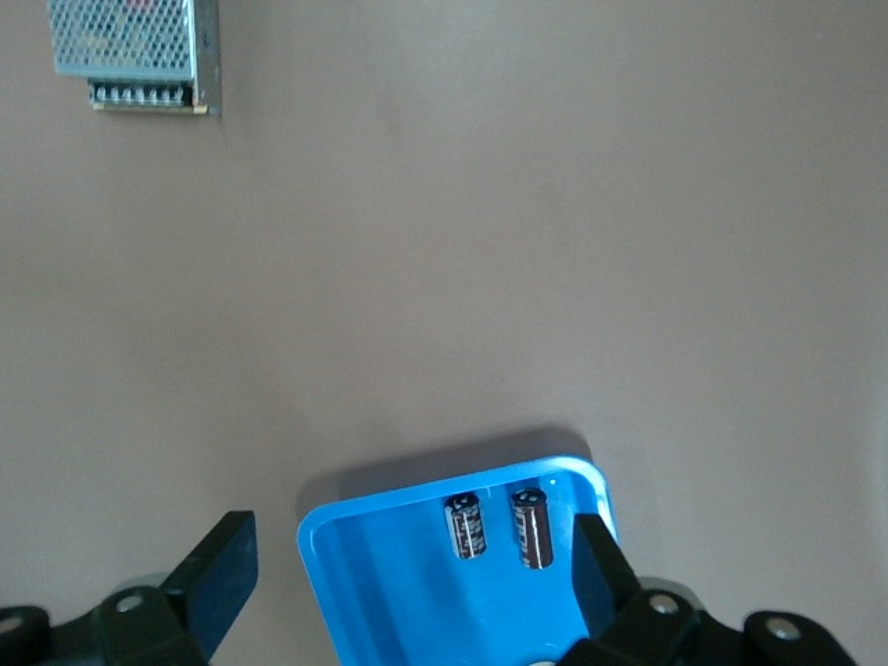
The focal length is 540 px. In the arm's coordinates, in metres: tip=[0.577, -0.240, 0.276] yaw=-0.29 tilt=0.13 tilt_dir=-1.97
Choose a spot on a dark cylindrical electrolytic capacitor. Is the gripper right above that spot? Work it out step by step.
Dark cylindrical electrolytic capacitor: pixel (529, 502)
Going straight down, the gripper lands at: (440, 339)
Error right in the image ≈ 0.071 m
Error up in the image ≈ -0.135 m
Image right, in the arm's axes = (cos(yaw), sin(yaw)) = (cos(-0.29), sin(-0.29)) = (0.958, -0.286)
Image up, in the arm's axes = (-sin(yaw), cos(yaw)) = (0.286, 0.958)
Move = error right * image right + error up * image up = 0.071 * (0.958, -0.286) + (-0.135) * (0.286, 0.958) = (0.029, -0.150) m
Goal = tip + move = (0.577, -0.240) + (0.029, -0.150) = (0.606, -0.390) m
Length of the move = sqrt(0.029^2 + (-0.150)^2) = 0.153 m
Lined up (within 0.02 m)? 0.153 >= 0.02, so no
